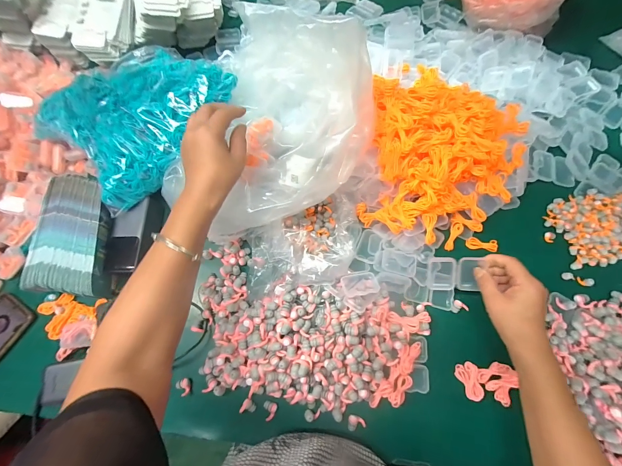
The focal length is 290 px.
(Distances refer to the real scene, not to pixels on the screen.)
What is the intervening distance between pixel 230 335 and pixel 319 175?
0.873 feet

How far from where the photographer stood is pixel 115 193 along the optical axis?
17.40 inches

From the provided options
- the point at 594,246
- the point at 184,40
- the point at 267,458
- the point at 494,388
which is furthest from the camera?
the point at 184,40

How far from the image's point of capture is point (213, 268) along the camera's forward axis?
1.625 ft

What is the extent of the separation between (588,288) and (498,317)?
0.763 feet

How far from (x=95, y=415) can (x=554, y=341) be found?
55.1 cm

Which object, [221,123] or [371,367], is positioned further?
[371,367]

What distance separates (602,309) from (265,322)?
20.19 inches

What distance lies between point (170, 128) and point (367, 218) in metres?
0.342

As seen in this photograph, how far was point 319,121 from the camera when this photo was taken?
433 millimetres

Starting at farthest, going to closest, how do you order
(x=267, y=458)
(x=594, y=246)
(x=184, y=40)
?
1. (x=184, y=40)
2. (x=594, y=246)
3. (x=267, y=458)

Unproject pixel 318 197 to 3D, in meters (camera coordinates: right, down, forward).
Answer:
(0.011, -0.049, 0.391)

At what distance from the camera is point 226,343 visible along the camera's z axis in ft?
1.401

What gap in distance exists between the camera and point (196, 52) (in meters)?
0.619

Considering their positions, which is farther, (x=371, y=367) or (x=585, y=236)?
(x=585, y=236)

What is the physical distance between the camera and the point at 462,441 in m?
0.398

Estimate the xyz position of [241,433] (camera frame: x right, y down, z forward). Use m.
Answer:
(-0.109, 0.317, 0.462)

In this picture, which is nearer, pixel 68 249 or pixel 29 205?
pixel 68 249

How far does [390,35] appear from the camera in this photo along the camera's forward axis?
1.747ft

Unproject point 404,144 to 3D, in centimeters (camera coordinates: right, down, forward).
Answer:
(13.8, -12.9, 41.3)

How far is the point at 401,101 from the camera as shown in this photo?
16.53 inches

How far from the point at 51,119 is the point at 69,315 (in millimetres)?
310

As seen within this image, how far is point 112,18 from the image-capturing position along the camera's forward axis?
1.829 feet
